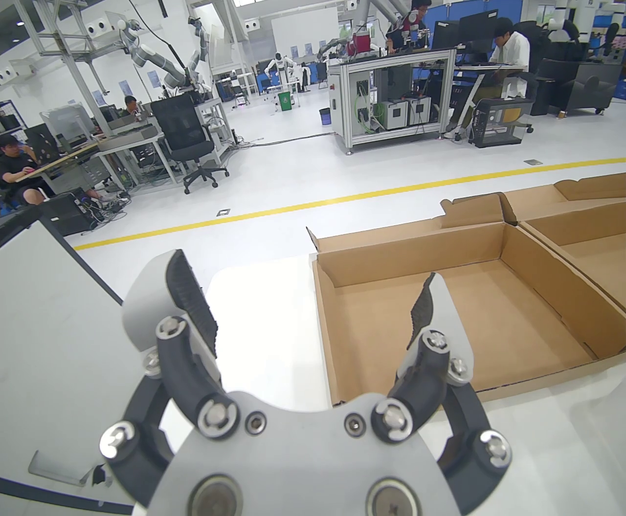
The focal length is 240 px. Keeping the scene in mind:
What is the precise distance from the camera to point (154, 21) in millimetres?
3478

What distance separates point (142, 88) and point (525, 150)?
562.0 centimetres

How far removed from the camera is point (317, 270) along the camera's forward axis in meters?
0.350

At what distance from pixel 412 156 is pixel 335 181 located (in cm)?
93.6

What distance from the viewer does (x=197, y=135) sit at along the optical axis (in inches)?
110.37

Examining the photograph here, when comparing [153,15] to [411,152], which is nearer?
[411,152]

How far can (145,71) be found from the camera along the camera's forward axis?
11.621 feet

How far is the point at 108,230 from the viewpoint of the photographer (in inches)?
100.38

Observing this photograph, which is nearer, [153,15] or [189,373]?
[189,373]

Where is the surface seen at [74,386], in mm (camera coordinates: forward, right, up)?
(373, -401, -217)

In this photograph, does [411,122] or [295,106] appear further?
[295,106]

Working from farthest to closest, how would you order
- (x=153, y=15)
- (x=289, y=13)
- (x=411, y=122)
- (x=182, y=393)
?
(x=289, y=13)
(x=153, y=15)
(x=411, y=122)
(x=182, y=393)

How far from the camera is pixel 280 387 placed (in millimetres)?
295

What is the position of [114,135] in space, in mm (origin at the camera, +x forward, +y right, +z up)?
(3347, -2878, 1905)

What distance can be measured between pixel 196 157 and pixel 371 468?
3.270 meters

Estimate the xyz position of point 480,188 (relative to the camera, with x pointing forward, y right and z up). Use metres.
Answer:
(1.883, 1.462, 0.609)

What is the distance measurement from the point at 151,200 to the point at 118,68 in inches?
112.00

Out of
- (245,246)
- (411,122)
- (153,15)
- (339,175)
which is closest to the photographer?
(245,246)

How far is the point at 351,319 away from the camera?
0.349 metres

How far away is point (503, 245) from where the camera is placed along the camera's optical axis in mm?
372

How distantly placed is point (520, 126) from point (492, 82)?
1.962ft

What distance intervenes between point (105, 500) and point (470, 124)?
379.1 centimetres

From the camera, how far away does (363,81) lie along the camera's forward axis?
2.538 meters
